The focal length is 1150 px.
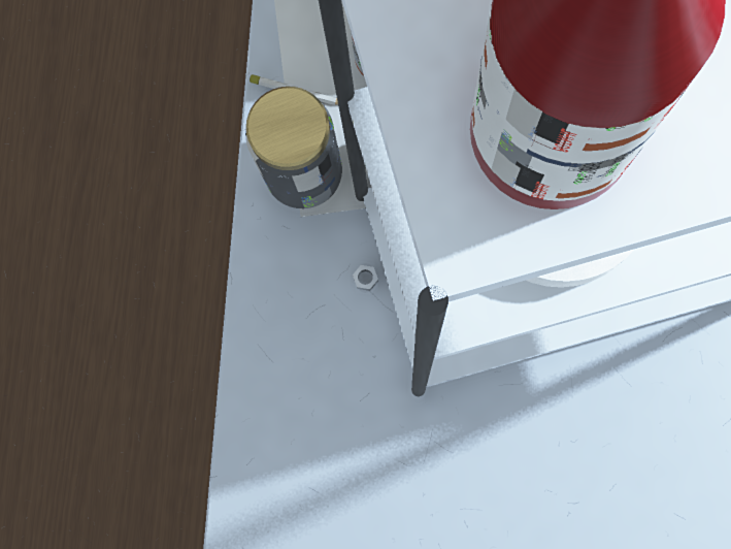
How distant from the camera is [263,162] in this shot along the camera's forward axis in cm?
87.5

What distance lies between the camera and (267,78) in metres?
1.009

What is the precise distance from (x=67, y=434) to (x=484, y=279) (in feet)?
4.346

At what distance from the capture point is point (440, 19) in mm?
450

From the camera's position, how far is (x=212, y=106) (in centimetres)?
172.0

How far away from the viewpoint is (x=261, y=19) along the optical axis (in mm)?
1025

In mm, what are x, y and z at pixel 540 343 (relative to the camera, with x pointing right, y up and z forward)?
(145, -57, 951)

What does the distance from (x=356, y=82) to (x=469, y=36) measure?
570 mm

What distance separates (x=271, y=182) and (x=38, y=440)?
2.916 ft

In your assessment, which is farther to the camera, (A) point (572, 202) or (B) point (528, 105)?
(A) point (572, 202)

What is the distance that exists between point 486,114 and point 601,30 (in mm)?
95

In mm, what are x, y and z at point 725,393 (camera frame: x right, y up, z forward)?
(299, -99, 958)

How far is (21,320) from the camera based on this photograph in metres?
1.678

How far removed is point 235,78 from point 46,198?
333mm

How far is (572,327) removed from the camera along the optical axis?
0.953m

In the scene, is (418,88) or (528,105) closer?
(528,105)

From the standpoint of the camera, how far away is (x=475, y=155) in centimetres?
43.8

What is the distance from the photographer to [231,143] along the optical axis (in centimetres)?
171.0

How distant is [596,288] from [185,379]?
105.1 centimetres

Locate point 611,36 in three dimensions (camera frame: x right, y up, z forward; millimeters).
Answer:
(63, 60, 292)
